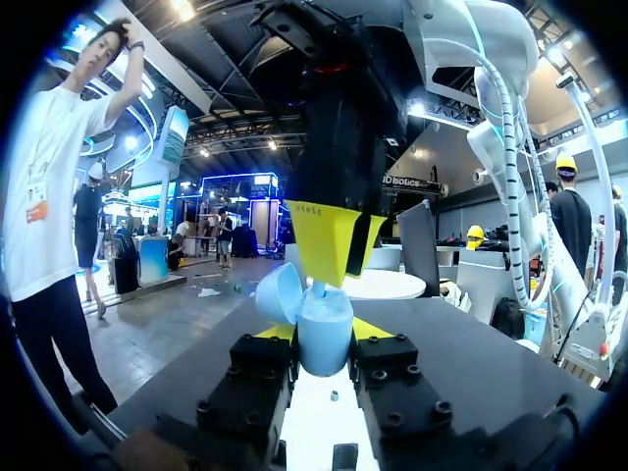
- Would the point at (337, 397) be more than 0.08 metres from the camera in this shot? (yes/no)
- Yes
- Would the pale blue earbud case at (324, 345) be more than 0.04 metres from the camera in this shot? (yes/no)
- Yes
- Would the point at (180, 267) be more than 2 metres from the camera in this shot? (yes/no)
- Yes
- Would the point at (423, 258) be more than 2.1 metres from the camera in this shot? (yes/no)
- No
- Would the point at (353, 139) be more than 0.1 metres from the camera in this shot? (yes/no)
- No
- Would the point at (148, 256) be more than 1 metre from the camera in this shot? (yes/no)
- Yes
